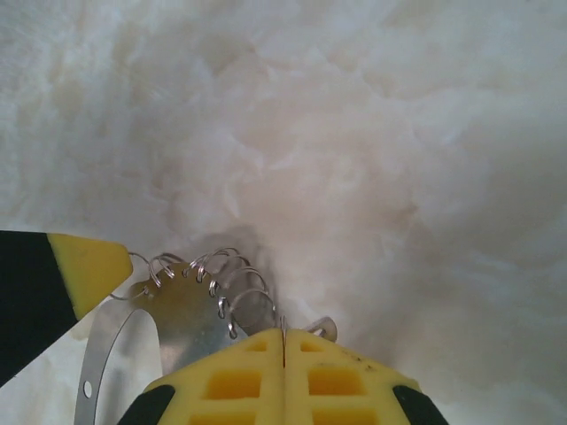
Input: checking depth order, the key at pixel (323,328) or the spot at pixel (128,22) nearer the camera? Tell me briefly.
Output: That would be the key at pixel (323,328).
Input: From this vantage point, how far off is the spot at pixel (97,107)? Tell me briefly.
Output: About 0.290 m.
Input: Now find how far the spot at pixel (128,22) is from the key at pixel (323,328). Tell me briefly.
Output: ~0.294 m
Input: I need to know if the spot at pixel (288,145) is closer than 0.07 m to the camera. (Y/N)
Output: N
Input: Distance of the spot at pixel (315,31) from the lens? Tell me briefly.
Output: I'd estimate 0.172 m.
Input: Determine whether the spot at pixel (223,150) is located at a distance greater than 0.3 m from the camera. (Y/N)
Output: N
